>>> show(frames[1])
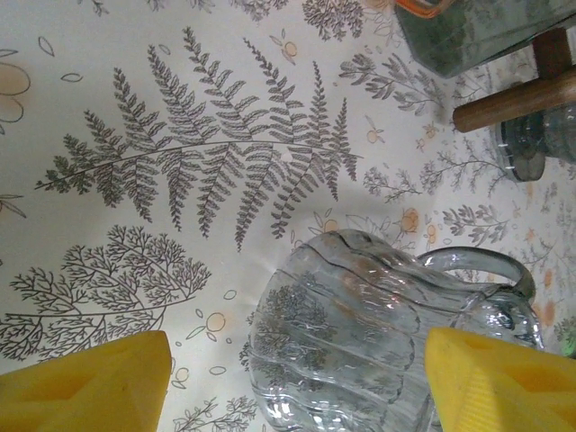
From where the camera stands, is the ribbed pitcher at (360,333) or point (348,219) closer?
Pretty sure it's the ribbed pitcher at (360,333).
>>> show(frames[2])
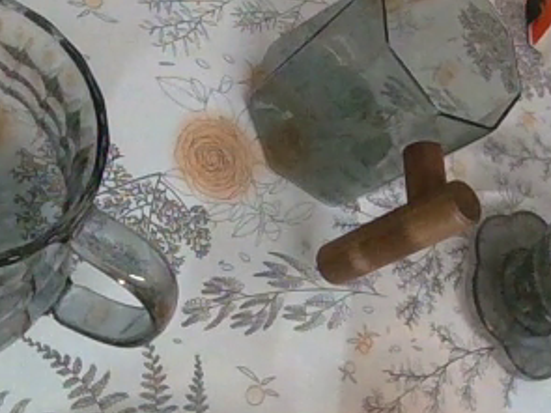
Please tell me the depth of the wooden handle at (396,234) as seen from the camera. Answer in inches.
About 11.4 inches from the camera.
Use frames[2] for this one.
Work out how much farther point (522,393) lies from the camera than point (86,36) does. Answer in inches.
That's about 3.2 inches.
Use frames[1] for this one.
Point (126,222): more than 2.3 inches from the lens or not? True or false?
true
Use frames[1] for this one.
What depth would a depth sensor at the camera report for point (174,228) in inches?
Looks like 5.9 inches.
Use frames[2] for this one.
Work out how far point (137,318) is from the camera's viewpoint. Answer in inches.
Around 9.6 inches.
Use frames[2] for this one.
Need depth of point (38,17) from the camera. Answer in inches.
It's about 7.7 inches away.
